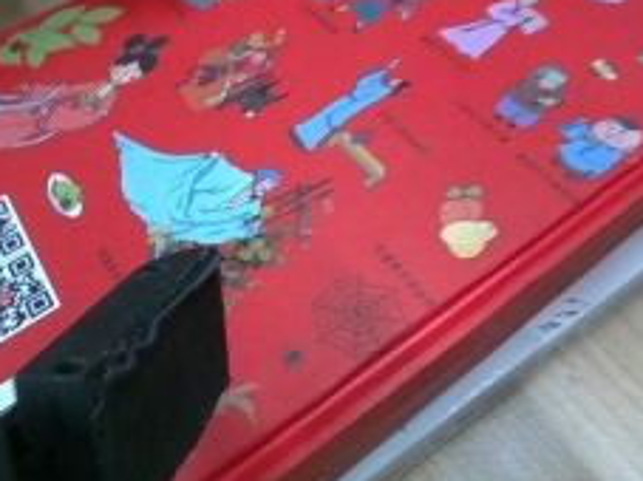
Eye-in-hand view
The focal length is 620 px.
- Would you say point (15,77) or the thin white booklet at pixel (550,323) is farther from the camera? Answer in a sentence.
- Point (15,77), it's more distant.
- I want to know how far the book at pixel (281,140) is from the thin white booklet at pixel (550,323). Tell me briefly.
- Roughly 8.1 centimeters in a straight line.
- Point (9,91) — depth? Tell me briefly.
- Somewhere near 18.9 centimeters.
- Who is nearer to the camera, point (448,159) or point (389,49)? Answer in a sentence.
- It looks like point (448,159) is nearer.
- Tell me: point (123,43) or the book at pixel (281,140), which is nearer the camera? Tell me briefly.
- Going with the book at pixel (281,140).
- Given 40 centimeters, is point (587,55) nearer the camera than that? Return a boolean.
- true
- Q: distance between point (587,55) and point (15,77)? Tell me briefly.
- About 16.3 centimeters, straight-line.
